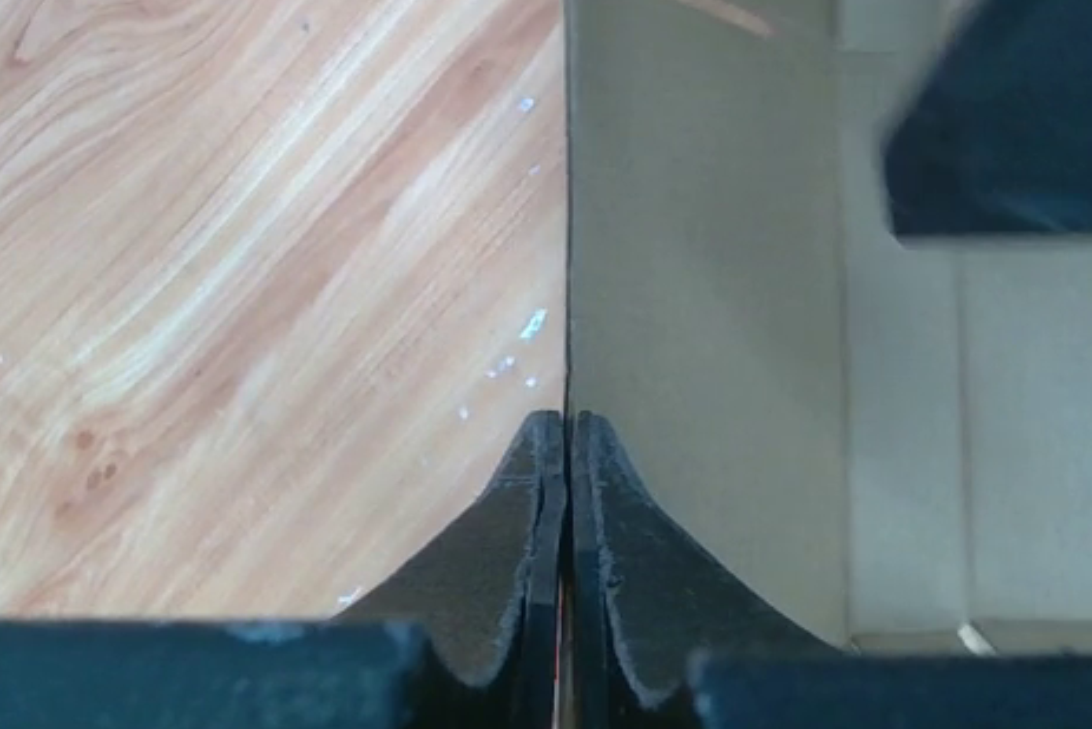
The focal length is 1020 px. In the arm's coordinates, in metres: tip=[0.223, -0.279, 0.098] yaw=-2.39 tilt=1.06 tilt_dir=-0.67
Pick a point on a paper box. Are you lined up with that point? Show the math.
Paper box: pixel (1027, 447)
Spot straight below the gripper: (664, 449)
Error right in the picture ≈ 0.078 m
Error up in the picture ≈ 0.001 m
Picture right, in the arm's axes = (cos(yaw), sin(yaw)) = (cos(-2.39), sin(-2.39)) = (-0.731, -0.683)
Picture up, in the arm's axes = (-sin(yaw), cos(yaw)) = (0.683, -0.731)
Move = error right × picture right + error up × picture up = 0.078 × (-0.731, -0.683) + 0.001 × (0.683, -0.731) = (-0.056, -0.054) m
Target = tip + move = (0.223, -0.279) + (-0.056, -0.054) = (0.167, -0.333) m
Distance to move = √((-0.056)² + (-0.054)²) = 0.078 m
Lined up (within 0.02 m)? 0.078 ≥ 0.02, so no
